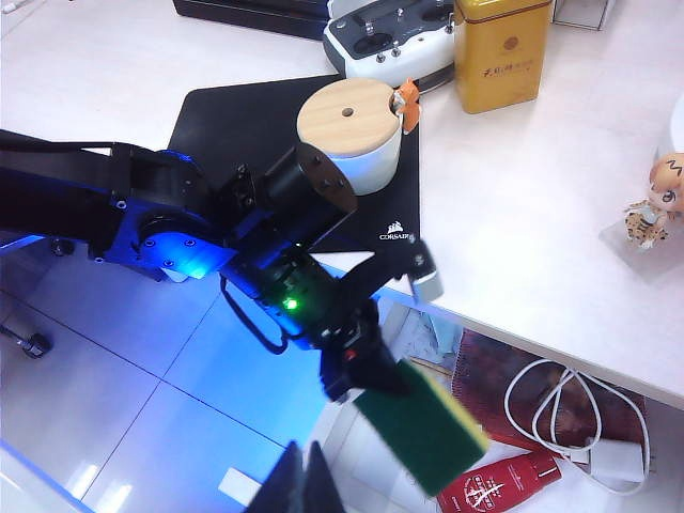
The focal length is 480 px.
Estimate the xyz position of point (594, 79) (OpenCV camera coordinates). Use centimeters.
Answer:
(27.7, -19.7, 54.9)

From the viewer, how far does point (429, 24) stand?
0.56m

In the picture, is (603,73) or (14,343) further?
(14,343)

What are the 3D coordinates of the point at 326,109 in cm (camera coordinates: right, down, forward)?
(-2.1, -14.4, 48.3)

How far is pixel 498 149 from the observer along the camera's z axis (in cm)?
52.5

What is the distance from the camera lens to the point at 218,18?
752 millimetres

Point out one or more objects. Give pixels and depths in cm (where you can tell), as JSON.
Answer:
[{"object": "lidded mug", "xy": [353, 128], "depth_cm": 46.2}, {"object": "cleaning sponge", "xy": [422, 426]}, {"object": "coiled white cable", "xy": [561, 410]}, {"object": "open drawer", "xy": [428, 332], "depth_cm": 60.2}, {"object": "desk", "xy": [534, 224], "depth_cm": 46.9}, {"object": "black mat", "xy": [236, 122], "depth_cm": 62.4}]

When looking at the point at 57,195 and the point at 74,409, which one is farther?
the point at 74,409

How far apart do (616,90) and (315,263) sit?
40.1 cm

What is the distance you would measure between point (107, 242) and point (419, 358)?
398mm

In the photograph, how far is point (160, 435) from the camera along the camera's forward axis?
1222 millimetres

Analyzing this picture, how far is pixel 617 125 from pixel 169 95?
56.6 centimetres

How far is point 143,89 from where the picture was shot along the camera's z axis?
70.3 cm

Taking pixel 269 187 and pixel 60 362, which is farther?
pixel 60 362

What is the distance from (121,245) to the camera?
301 mm

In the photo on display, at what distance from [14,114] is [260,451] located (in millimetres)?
850

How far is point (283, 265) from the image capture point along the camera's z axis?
0.35 meters

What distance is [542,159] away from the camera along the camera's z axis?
506 mm
